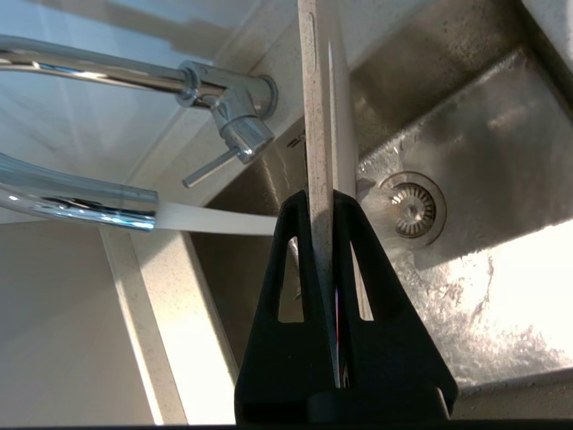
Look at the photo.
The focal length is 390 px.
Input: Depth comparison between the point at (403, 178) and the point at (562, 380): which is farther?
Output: the point at (403, 178)
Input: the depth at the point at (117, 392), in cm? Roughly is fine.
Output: 65 cm
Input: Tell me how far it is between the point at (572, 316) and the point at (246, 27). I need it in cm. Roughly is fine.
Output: 49 cm
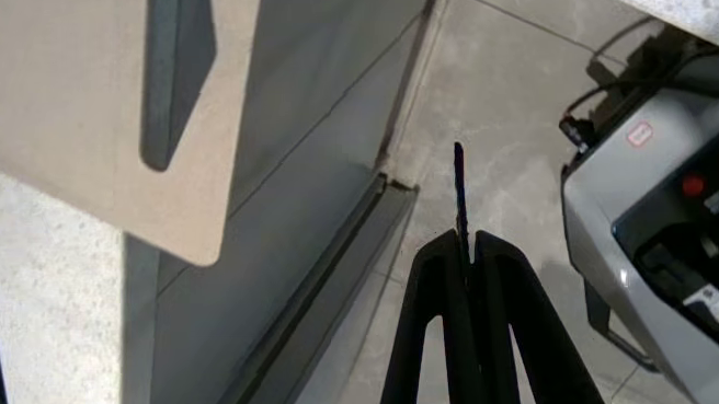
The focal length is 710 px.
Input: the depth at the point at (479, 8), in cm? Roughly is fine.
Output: 108 cm
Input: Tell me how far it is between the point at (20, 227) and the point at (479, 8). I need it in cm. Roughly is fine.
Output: 83 cm
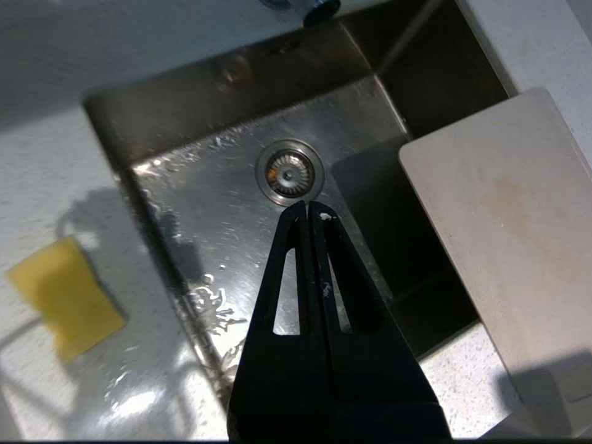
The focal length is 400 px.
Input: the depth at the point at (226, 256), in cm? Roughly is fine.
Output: 62 cm
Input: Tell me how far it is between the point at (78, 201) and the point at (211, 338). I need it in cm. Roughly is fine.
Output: 31 cm
